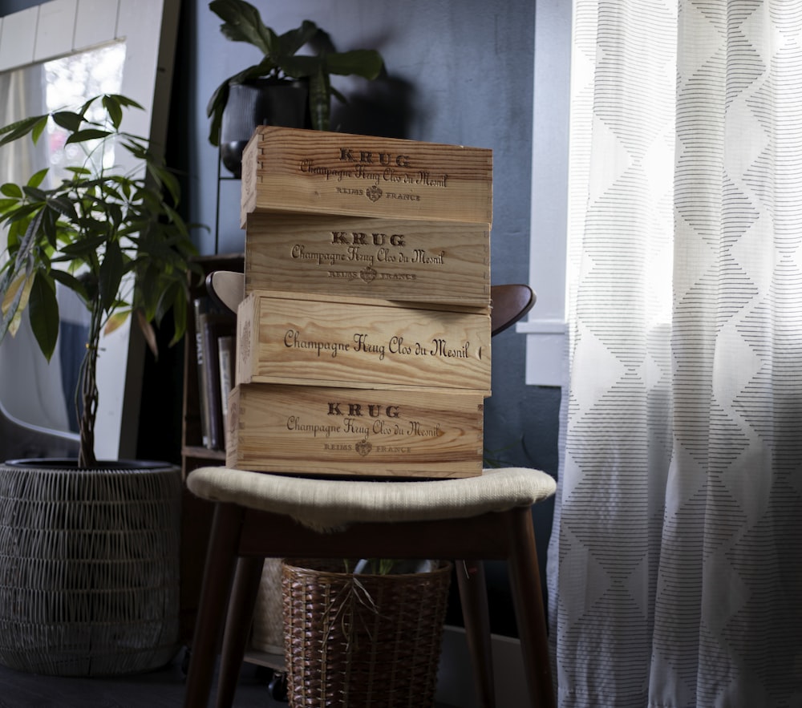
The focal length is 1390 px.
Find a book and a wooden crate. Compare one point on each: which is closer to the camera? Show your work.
Book: pixel (200, 368), depth ~ 260.3 cm
Wooden crate: pixel (354, 431), depth ~ 190.4 cm
Compare the depths: 190.4 < 260.3
Answer: wooden crate
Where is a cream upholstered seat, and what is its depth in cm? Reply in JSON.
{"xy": [373, 496], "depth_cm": 175.8}
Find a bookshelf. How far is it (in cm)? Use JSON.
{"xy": [196, 459], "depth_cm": 259.8}
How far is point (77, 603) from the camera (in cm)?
239.7
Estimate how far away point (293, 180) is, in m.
1.898
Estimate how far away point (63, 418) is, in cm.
300.4
